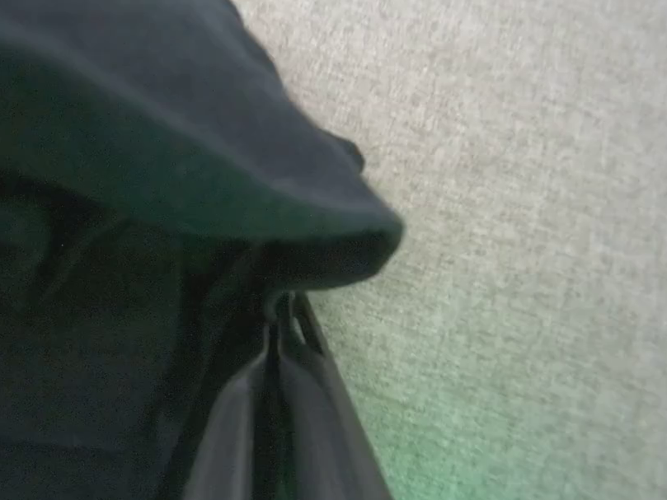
**Question:** Camera distance of the spot at (310, 274)? Round it. Tell me briefly.
**Answer:** 9 cm from the camera.

**Question:** Depth to the spot at (603, 394), please. Round it. Tell me briefly.
**Answer:** 11 cm.

**Question:** From where this photo was taken, how far away is the spot at (652, 111)? Round it. Answer in a sentence.
**Answer:** The spot at (652, 111) sits about 13 cm away.

**Question:** How far from the camera would you say the spot at (541, 138) is? Round it. Answer in a sentence.
**Answer:** I'd estimate 12 cm.

**Question:** Checking: how far is the spot at (415, 54) from my camera right now? Round it. Answer in a sentence.
**Answer:** The spot at (415, 54) sits about 12 cm away.

**Question:** Depth reading at the spot at (500, 273)? Round it. Tell me briefly.
**Answer:** Approximately 11 cm.

**Question:** What's the camera depth reading for the spot at (652, 464)? Round it. Answer in a sentence.
**Answer:** I'd estimate 11 cm.

